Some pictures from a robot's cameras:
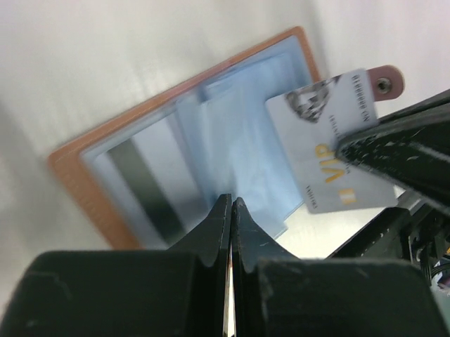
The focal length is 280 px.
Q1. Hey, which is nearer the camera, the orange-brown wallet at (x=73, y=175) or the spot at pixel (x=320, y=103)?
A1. Of the orange-brown wallet at (x=73, y=175) and the spot at pixel (x=320, y=103), nearest the camera position is the orange-brown wallet at (x=73, y=175).

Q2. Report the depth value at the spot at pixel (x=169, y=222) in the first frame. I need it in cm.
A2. The distance between the camera and the spot at pixel (x=169, y=222) in the first frame comes out to 13.4 centimeters.

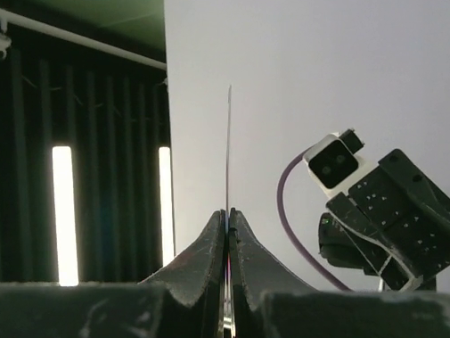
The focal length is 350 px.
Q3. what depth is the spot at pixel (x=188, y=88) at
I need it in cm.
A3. In this image, the depth of the spot at pixel (x=188, y=88) is roughly 97.0 centimeters.

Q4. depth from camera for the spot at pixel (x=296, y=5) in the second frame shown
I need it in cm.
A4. The spot at pixel (x=296, y=5) in the second frame shown appears at a camera distance of 81.5 centimeters.

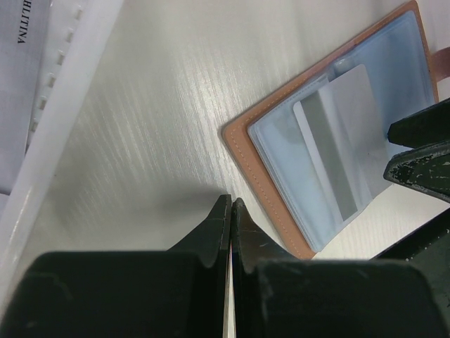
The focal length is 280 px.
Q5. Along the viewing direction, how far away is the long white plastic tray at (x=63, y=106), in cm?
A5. The camera sees the long white plastic tray at (x=63, y=106) at a depth of 11.3 centimeters.

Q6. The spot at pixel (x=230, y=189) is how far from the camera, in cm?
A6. The depth of the spot at pixel (x=230, y=189) is 15.2 centimeters.

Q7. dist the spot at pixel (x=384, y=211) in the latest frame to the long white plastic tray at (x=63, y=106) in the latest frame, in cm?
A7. The long white plastic tray at (x=63, y=106) in the latest frame lies at a distance from the spot at pixel (x=384, y=211) in the latest frame of about 22.1 centimeters.

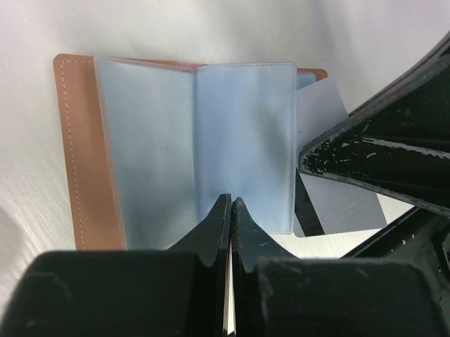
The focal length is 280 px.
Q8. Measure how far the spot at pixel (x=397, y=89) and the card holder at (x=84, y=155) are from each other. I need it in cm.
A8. Between the spot at pixel (x=397, y=89) and the card holder at (x=84, y=155), the distance is 15.0 centimeters.

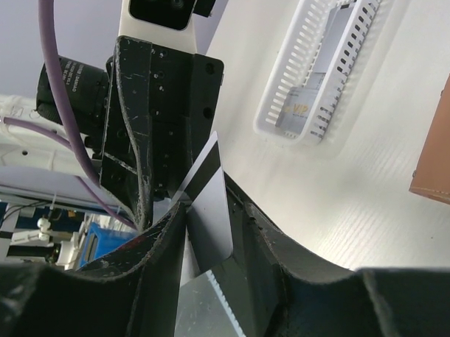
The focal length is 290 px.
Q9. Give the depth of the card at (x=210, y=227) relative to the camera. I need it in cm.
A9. The card at (x=210, y=227) sits 12.0 centimeters from the camera.

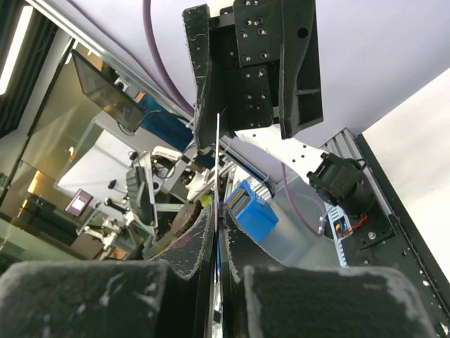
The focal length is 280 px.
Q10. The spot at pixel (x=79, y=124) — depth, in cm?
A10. The spot at pixel (x=79, y=124) appears at a camera distance of 376.7 centimeters.

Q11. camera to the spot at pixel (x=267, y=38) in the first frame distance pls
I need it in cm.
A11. The depth of the spot at pixel (x=267, y=38) in the first frame is 15.9 centimeters.

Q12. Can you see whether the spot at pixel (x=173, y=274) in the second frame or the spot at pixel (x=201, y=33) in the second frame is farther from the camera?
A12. From the camera's viewpoint, the farther of the spot at pixel (x=173, y=274) in the second frame and the spot at pixel (x=201, y=33) in the second frame is the spot at pixel (x=201, y=33) in the second frame.

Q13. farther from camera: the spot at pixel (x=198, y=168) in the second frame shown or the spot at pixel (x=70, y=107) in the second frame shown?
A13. Of the spot at pixel (x=198, y=168) in the second frame shown and the spot at pixel (x=70, y=107) in the second frame shown, the camera is farther from the spot at pixel (x=70, y=107) in the second frame shown.

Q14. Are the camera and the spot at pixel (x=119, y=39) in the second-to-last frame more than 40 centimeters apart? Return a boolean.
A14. False

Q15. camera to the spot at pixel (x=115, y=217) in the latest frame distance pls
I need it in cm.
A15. Looking through the camera, the spot at pixel (x=115, y=217) in the latest frame is about 331.8 centimeters away.

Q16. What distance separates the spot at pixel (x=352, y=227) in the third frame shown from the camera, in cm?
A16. Looking through the camera, the spot at pixel (x=352, y=227) in the third frame shown is about 19.9 centimeters away.

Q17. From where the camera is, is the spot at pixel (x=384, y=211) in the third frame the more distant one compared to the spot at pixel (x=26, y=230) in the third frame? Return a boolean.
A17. True

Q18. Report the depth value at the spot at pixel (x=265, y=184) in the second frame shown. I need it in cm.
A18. The camera is separated from the spot at pixel (x=265, y=184) in the second frame shown by 88.1 centimeters.

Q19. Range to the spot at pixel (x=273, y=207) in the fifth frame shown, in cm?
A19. The photo places the spot at pixel (x=273, y=207) in the fifth frame shown at a depth of 39.5 centimeters.

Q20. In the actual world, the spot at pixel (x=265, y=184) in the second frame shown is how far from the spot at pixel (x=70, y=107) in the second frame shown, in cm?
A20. Going straight from the spot at pixel (x=265, y=184) in the second frame shown to the spot at pixel (x=70, y=107) in the second frame shown covers 283.7 centimeters.

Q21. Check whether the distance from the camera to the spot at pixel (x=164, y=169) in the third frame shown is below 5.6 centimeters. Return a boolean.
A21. False

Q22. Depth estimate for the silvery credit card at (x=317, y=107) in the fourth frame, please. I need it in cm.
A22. The silvery credit card at (x=317, y=107) in the fourth frame is at a depth of 14.1 centimeters.

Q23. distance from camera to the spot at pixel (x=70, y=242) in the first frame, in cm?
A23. The distance from the camera to the spot at pixel (x=70, y=242) in the first frame is 11.7 centimeters.

